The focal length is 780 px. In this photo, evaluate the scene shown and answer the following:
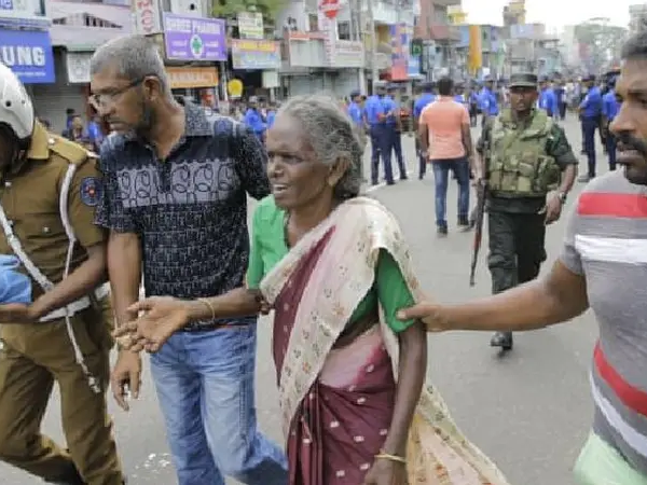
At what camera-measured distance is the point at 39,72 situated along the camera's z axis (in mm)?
17047

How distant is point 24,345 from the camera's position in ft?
8.92

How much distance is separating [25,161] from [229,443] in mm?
1150

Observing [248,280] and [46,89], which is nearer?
[248,280]

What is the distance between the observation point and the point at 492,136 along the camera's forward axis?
4.77 metres

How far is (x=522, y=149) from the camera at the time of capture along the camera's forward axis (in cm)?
461

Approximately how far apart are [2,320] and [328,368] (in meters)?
1.15

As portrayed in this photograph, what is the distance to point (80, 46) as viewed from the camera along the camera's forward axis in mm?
19083

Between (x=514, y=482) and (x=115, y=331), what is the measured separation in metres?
1.86

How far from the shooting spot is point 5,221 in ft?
8.62

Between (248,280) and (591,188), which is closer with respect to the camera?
(591,188)

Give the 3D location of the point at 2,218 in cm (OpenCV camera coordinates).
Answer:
(-109, -8, 263)

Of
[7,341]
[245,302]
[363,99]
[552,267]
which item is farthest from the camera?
[363,99]

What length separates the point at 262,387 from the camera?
428 centimetres

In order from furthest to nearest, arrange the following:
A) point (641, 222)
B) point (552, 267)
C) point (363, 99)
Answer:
1. point (363, 99)
2. point (552, 267)
3. point (641, 222)

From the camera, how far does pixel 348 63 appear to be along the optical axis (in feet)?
115

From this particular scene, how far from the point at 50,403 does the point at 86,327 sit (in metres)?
1.64

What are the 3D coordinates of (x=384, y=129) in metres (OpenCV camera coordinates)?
(1.01, -1.88, 13.04)

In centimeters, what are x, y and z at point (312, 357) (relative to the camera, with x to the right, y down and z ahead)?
(-3, 29, 200)

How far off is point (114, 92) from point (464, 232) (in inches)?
254

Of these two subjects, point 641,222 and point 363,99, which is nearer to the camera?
point 641,222

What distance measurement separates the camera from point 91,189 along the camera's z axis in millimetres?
2596

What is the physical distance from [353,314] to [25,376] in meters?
1.44
